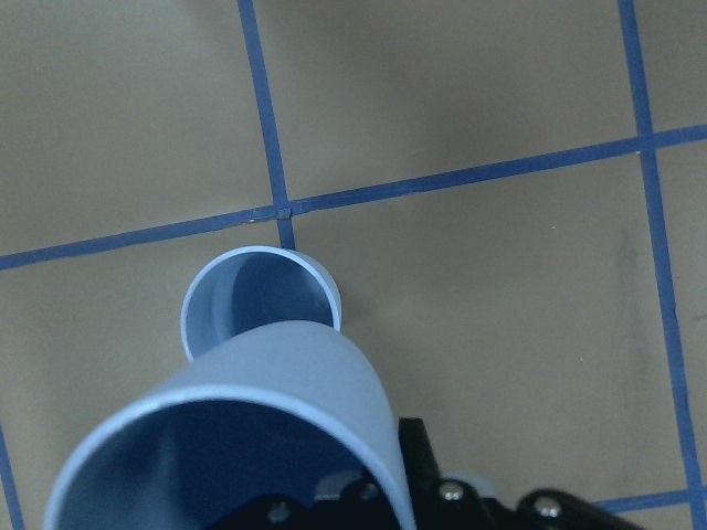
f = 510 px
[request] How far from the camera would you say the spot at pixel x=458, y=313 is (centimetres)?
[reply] approx. 34.4 cm
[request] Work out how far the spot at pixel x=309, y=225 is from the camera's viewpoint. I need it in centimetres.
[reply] approx. 34.7 cm
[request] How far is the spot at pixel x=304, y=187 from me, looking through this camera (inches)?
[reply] approx. 13.6 in
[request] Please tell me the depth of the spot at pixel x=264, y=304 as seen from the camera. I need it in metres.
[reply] approx. 0.345 m
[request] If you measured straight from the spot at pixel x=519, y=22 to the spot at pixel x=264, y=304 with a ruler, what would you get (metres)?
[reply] approx. 0.248 m
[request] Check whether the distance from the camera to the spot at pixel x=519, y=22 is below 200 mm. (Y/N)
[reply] N
